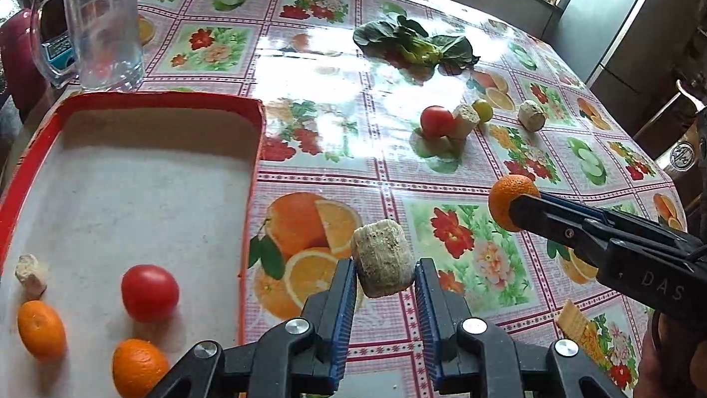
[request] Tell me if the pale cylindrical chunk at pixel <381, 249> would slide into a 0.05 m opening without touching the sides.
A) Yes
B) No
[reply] A
